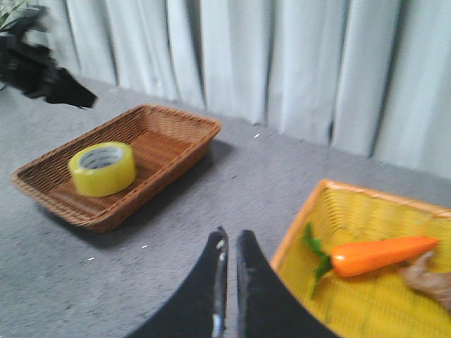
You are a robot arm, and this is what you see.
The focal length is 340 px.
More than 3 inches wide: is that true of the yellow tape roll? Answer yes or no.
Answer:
yes
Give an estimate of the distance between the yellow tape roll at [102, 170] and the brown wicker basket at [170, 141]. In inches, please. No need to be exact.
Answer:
~8 inches
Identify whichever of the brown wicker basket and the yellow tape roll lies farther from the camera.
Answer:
the brown wicker basket
